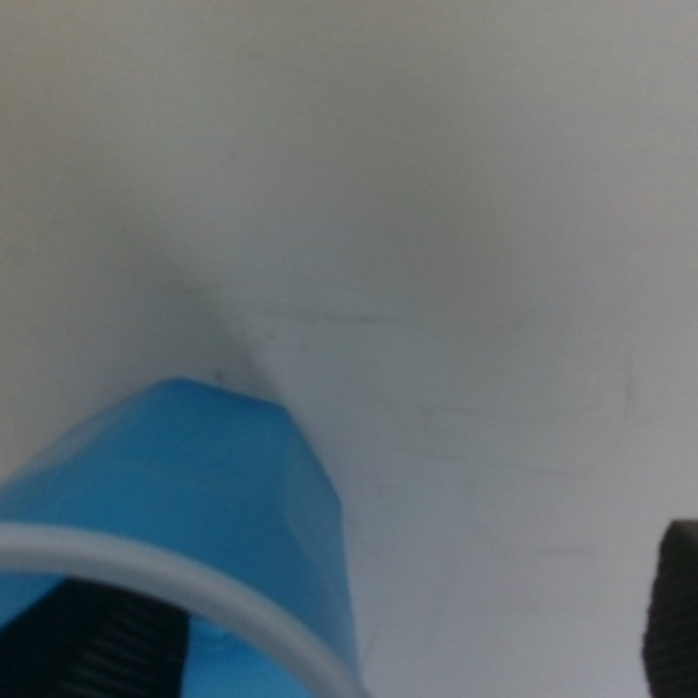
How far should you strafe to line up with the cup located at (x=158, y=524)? Roughly 0.033 m to the left for the cup located at (x=158, y=524).
